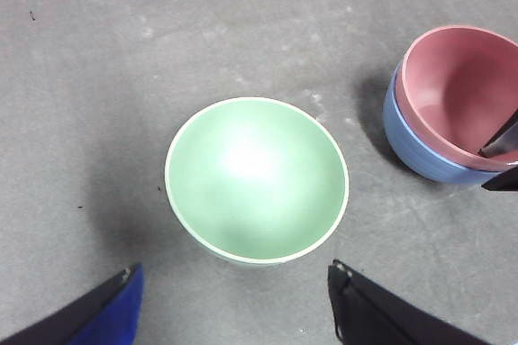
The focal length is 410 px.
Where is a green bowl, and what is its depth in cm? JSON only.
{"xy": [257, 173], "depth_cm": 41.1}
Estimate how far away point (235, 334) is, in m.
0.354
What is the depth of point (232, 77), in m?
0.472
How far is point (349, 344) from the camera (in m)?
0.115
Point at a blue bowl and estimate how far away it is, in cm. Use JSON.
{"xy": [414, 153], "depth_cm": 38.0}
